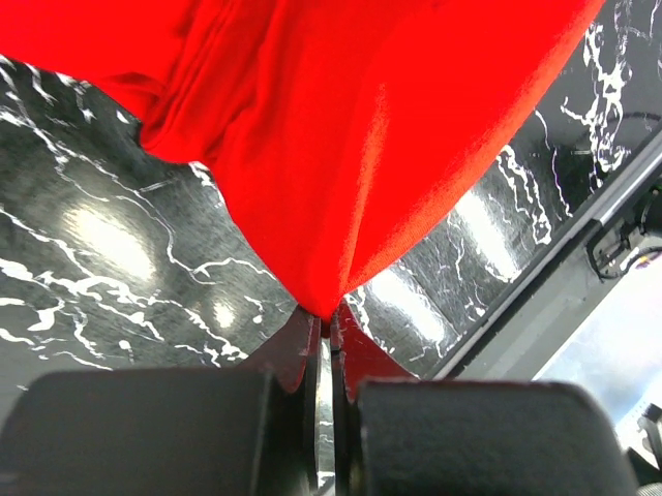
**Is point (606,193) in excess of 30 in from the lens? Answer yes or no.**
No.

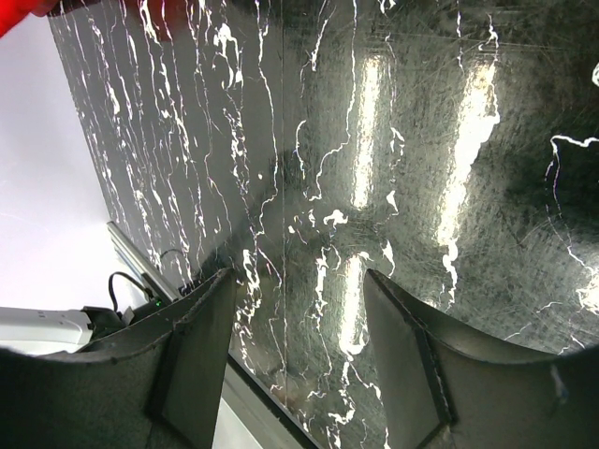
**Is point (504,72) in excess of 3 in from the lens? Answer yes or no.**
Yes.

